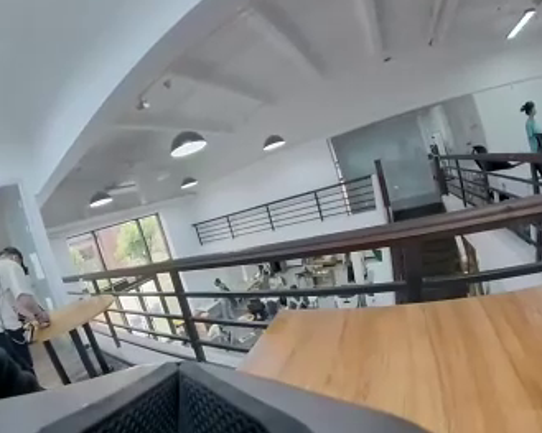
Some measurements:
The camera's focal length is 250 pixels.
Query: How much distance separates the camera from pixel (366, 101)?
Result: 5.872 metres
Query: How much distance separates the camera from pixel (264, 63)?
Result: 4.635 metres
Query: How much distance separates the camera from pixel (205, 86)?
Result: 4.495 metres
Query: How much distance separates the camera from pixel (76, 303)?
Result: 1.721 metres
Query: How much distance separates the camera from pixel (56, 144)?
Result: 1.708 metres
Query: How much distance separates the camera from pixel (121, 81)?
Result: 1.205 metres
